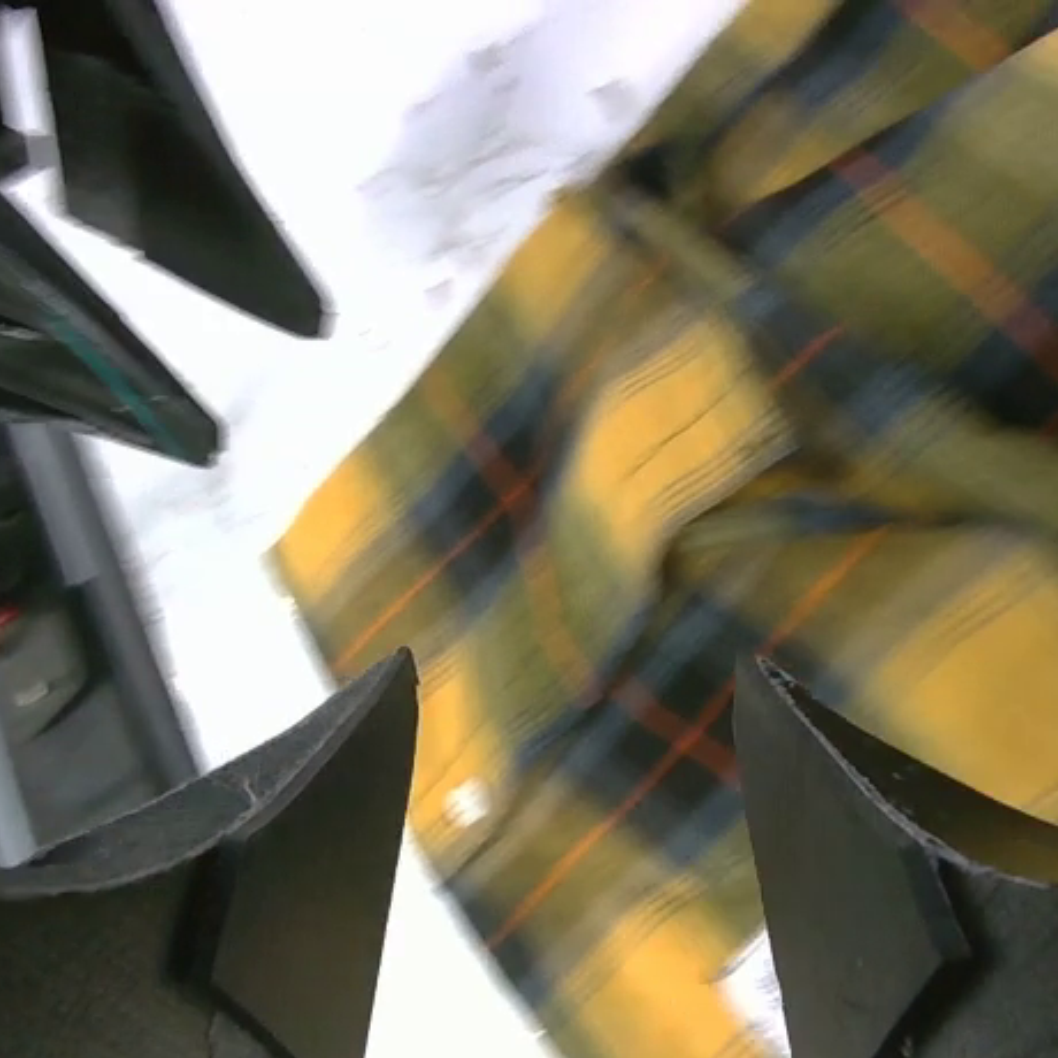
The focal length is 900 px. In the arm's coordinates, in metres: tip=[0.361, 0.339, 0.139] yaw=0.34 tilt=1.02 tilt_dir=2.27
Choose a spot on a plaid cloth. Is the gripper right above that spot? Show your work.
Plaid cloth: pixel (902, 385)
Where the gripper would land: (758, 654)
Error right in the picture ~ 0.039 m
Error up in the picture ~ 0.063 m
Picture right, in the arm's axes = (cos(yaw), sin(yaw)) = (cos(0.34), sin(0.34)) = (0.943, 0.333)
Picture up, in the arm's axes = (-sin(yaw), cos(yaw)) = (-0.333, 0.943)
Move = error right * picture right + error up * picture up = 0.039 * (0.943, 0.333) + 0.063 * (-0.333, 0.943) = (0.016, 0.072) m
Target = tip + move = (0.361, 0.339) + (0.016, 0.072) = (0.377, 0.411) m
Distance to move = sqrt(0.016**2 + 0.072**2) = 0.074 m
Lined up (within 0.02 m)? 0.074 >= 0.02, so no
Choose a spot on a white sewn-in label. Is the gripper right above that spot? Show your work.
White sewn-in label: pixel (750, 978)
Where the gripper would land: (758, 654)
Error right in the picture ~ -0.007 m
Error up in the picture ~ -0.086 m
Picture right, in the arm's axes = (cos(yaw), sin(yaw)) = (cos(0.34), sin(0.34)) = (0.943, 0.333)
Picture up, in the arm's axes = (-sin(yaw), cos(yaw)) = (-0.333, 0.943)
Move = error right * picture right + error up * picture up = -0.007 * (0.943, 0.333) + (-0.086) * (-0.333, 0.943) = (0.022, -0.083) m
Target = tip + move = (0.361, 0.339) + (0.022, -0.083) = (0.383, 0.256) m
Distance to move = sqrt(0.022**2 + (-0.083)**2) = 0.086 m
Lined up (within 0.02 m)? 0.086 >= 0.02, so no
